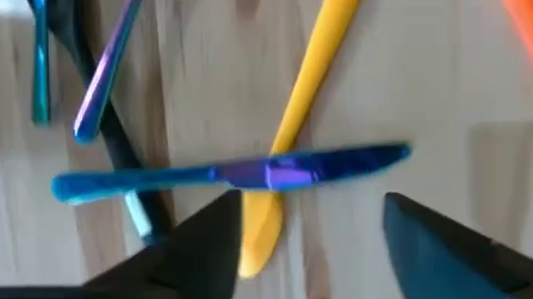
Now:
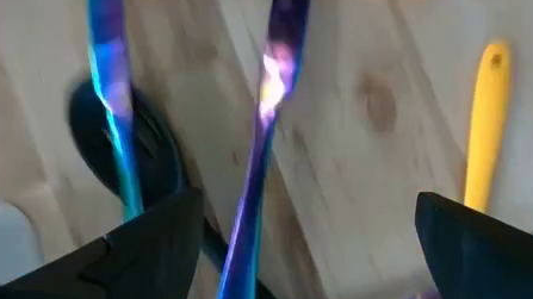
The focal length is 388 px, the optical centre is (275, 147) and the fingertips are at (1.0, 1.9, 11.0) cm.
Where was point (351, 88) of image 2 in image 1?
out of view
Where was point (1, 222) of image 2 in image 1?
out of view
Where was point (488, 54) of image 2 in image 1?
out of view
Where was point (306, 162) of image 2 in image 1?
[178, 29]
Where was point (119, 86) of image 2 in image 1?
out of view
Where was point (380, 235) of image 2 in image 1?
[220, 108]
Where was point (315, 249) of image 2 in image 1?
[168, 103]
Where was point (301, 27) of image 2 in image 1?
out of view
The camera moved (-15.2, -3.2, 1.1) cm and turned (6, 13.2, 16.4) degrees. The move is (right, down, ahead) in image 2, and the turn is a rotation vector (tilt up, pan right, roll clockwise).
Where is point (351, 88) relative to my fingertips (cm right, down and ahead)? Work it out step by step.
In image 1: out of view, so can't triangulate
Estimated depth ≈ 21.8 cm
Right of the camera = (x - centre x) × depth / focal length = (351 - 275) × 21.8 / 388 = 4.3 cm
Down from the camera = (y - centre y) × depth / focal length = (88 - 147) × 21.8 / 388 = -3.3 cm
Offset = (right, down, depth) - fingertips = (4.3, -3.3, 21.8) - (1.0, 1.9, 11.0) = (3.3, -5.2, 10.8) cm
Would the fingertips close on that exact spot? no
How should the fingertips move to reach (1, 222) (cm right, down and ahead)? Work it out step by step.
In image 1: out of view, so can't triangulate
Estimated depth ≈ 21.2 cm
Right of the camera ≈ -15.2 cm
Down from the camera ≈ 4.2 cm
Offset = (right, down, depth) - fingertips = (-15.2, 4.2, 21.2) - (1.0, 1.9, 11.0) = (-16.2, 2.3, 10.2) cm
Would the fingertips close on that exact spot? no
